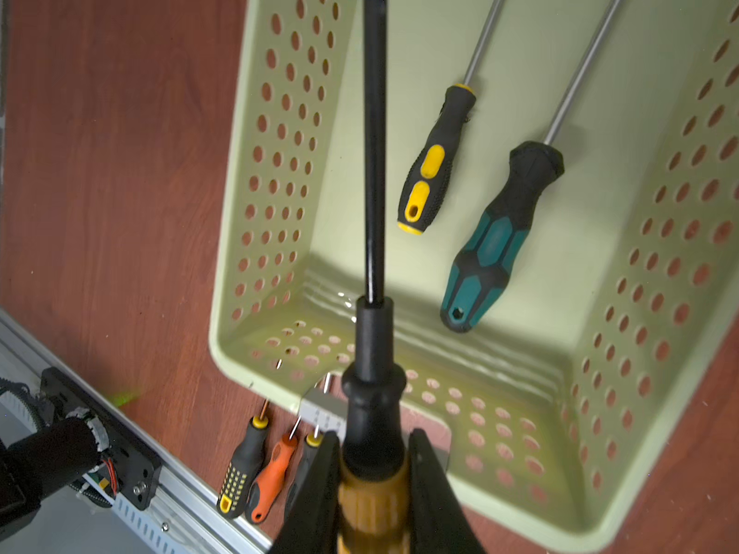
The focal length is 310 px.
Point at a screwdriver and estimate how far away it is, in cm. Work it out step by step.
Location: (485, 258)
Opposite edges: (510, 152), (559, 176)
Apparent span = √((559 - 510)² + (176 - 152)²) = 55 px
Physical span ≈ 2.9 cm
Distance from the camera = focal length × physical span / apparent span = 310 × 2.9 / 55 = 16.3 cm
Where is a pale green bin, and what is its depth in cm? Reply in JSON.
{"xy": [694, 137], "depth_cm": 13.4}
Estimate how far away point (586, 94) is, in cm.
17.0
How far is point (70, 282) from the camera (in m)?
0.346
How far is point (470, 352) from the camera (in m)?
0.211
